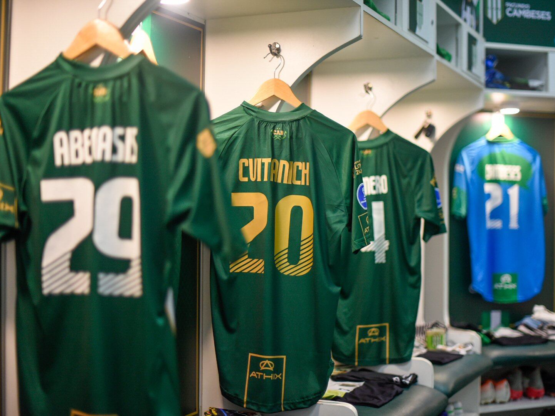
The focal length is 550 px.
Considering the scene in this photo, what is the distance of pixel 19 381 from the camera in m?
1.31

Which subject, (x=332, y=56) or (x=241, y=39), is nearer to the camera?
(x=241, y=39)

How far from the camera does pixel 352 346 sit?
2.64 metres

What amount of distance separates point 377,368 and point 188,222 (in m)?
1.85

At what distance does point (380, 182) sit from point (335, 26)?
38.9 inches

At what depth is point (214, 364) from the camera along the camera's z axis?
1980mm

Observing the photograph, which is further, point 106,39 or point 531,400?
point 531,400

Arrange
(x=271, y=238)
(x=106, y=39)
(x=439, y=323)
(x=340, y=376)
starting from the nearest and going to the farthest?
(x=106, y=39) < (x=271, y=238) < (x=340, y=376) < (x=439, y=323)

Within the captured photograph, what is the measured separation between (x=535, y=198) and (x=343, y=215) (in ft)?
9.11

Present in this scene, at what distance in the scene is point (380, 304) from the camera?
272cm

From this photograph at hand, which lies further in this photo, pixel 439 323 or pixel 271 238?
pixel 439 323

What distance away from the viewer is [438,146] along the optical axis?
400 centimetres

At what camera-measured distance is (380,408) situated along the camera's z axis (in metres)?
2.30

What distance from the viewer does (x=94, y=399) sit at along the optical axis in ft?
4.07

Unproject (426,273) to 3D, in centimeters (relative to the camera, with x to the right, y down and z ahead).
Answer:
(107, 47, 395)

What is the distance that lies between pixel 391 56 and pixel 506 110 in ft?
5.14

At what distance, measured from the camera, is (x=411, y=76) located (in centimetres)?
281

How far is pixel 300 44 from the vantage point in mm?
2004

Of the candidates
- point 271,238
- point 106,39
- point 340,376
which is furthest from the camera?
point 340,376

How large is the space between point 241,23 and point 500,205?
2747mm

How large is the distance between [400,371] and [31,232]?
78.4 inches

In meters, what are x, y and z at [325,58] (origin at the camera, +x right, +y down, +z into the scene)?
(0.18, -0.55, 2.03)

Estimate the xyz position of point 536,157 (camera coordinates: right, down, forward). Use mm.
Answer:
(1954, -380, 4184)
